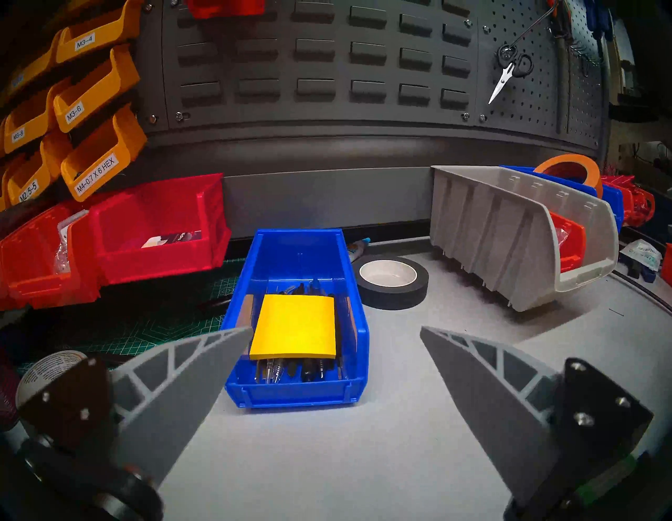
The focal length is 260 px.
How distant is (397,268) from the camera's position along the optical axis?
37.2 centimetres

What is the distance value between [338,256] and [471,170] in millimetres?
273

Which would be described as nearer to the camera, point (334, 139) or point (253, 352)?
point (253, 352)

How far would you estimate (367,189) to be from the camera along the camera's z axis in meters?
0.361

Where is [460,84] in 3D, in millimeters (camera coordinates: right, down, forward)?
(195, -278, 357)

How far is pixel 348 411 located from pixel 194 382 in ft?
0.522

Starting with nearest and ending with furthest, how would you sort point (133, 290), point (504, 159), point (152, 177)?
point (152, 177), point (133, 290), point (504, 159)

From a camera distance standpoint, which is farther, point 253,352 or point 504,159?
point 504,159

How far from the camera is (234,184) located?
31.0 centimetres

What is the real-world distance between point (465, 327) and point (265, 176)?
0.303m

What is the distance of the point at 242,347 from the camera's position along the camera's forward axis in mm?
103

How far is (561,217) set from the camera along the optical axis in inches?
11.45

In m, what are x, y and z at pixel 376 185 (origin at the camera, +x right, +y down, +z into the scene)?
(0.059, -0.109, 0.362)

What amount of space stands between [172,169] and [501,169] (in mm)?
503

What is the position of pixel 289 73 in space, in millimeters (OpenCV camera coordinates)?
(-58, -241, 299)

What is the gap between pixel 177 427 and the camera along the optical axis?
6.5cm

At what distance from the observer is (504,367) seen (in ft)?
0.233

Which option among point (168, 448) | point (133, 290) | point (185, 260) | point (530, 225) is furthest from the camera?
point (133, 290)

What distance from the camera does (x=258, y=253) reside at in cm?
27.3

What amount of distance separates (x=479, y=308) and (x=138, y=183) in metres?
0.485

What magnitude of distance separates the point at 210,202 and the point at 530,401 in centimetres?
25.6

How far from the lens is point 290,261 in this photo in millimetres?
326

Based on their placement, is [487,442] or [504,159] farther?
[504,159]
